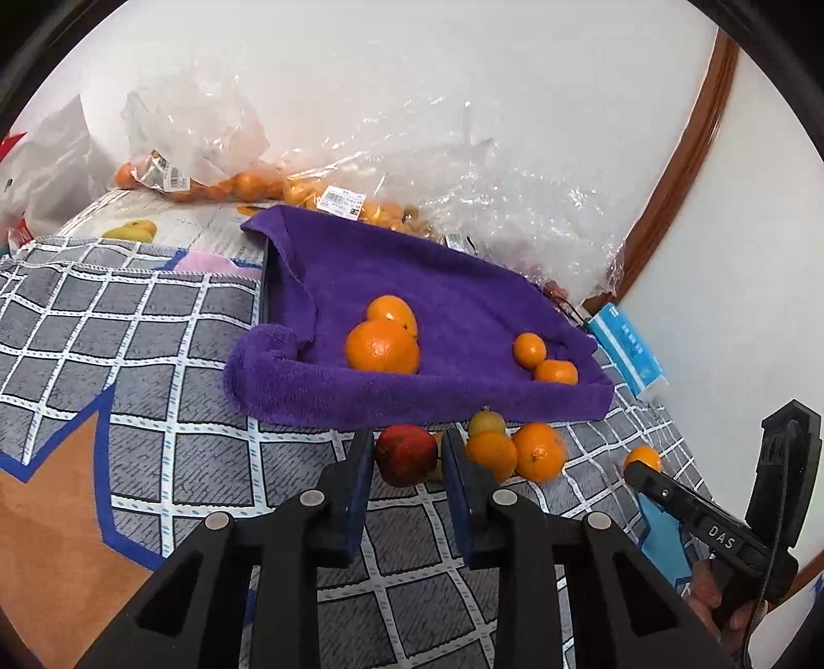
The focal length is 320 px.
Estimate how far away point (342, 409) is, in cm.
14.9
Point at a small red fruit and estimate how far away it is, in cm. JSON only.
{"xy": [406, 454], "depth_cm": 11.1}
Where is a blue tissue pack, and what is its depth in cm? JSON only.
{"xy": [626, 353], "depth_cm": 39.8}
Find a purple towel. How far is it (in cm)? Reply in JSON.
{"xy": [453, 304], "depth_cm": 31.9}
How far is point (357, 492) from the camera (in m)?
0.08
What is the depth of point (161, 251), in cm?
19.0
